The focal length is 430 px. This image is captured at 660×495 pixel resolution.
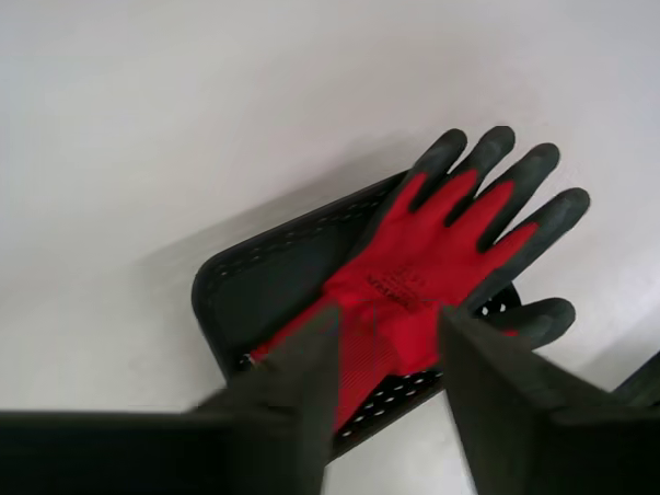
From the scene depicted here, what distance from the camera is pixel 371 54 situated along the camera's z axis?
0.378 metres

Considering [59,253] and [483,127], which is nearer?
[59,253]

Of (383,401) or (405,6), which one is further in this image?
(405,6)

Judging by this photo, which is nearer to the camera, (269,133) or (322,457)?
(322,457)

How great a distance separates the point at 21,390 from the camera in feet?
0.891

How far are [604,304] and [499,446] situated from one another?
0.387 meters

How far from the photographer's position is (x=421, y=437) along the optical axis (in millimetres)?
321

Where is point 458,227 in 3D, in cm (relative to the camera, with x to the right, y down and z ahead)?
(8.1, -1.3, 26.8)

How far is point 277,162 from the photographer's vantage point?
0.339 metres

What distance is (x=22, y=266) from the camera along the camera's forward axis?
286 mm

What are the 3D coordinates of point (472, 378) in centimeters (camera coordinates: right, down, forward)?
(2.7, 2.5, 8.1)

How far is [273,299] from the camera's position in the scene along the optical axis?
314 mm

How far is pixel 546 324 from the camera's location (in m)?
0.241

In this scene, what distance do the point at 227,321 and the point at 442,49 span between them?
1.025ft

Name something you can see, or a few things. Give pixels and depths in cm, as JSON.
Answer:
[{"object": "black basket", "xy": [252, 287], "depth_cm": 31.2}, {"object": "red glove", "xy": [426, 265], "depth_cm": 27.6}]

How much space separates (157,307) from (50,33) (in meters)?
0.218

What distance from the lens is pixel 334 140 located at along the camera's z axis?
0.354 metres

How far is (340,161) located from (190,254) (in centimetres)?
13.8
